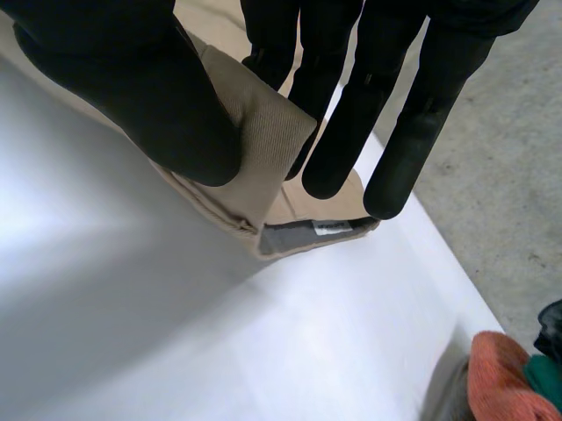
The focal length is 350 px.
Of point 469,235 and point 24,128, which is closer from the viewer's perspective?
point 24,128

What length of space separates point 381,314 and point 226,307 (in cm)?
18.9

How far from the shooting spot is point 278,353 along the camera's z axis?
9.50 inches

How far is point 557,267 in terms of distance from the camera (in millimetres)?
551

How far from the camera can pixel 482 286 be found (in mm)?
619

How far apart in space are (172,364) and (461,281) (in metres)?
0.55

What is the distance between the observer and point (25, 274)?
0.17 m

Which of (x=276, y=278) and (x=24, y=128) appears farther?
(x=276, y=278)

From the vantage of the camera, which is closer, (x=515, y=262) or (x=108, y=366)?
(x=108, y=366)

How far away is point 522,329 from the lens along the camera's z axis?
59.3 cm

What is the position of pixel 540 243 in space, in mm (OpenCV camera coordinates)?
(428, 58, 559)

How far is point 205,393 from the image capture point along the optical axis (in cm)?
19.4

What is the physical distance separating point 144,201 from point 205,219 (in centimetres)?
4.6

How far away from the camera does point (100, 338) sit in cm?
17.6

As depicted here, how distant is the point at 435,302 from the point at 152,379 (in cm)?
40.0

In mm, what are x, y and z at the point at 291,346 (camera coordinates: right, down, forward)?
(10, 102, 252)

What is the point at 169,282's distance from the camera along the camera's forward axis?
0.21 m
